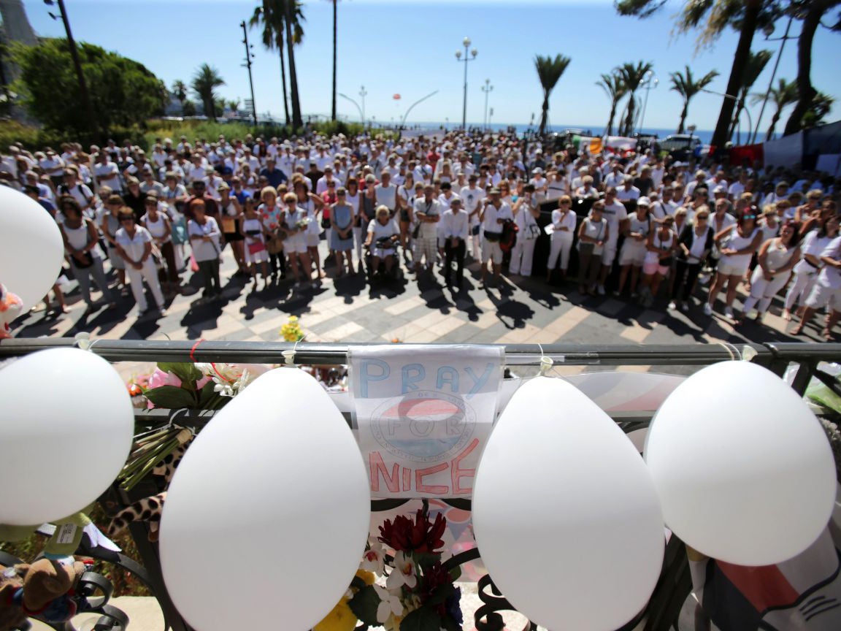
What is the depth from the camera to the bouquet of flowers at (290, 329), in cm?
353.1
